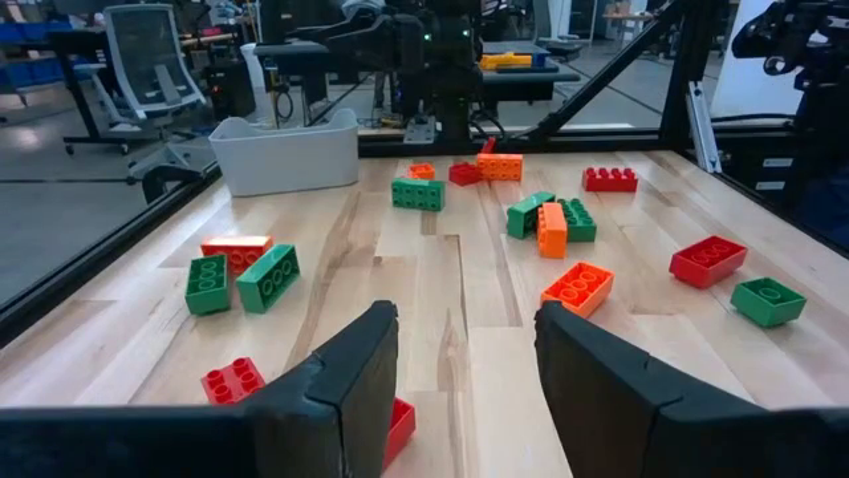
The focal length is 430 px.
Query: Jaw opening for the small green block at (207,286)?
1) 2.2 cm 2) 3.4 cm
Result: 2
Query: Jaw opening for the red block at (706,263)?
1) 3.8 cm 2) 7.4 cm
Result: 1
Query: what depth is the small green block at (207,286) at
1) 121.0 cm 2) 66.0 cm 3) 36.0 cm 4) 221.8 cm
Result: 3
